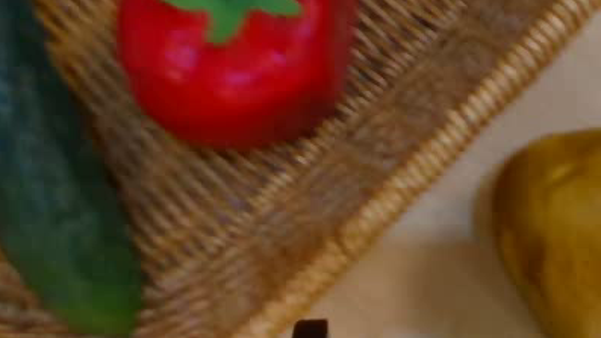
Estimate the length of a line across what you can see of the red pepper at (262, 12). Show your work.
Real size ≈ 7.0 cm
Endpoints: (120, 12), (353, 12)
Size in pixels = 353 - 120 = 233 px
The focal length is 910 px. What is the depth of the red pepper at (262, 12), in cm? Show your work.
Distance from the camera = focal length × real size / size in pixels = 910 × 7.0 / 233 = 27.3 cm
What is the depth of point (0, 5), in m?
0.274
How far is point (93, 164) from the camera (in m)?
0.293
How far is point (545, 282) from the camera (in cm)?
25.6
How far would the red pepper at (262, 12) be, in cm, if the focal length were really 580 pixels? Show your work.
Distance from the camera = focal length × real size / size in pixels = 580 × 7.0 / 233 = 17.4 cm
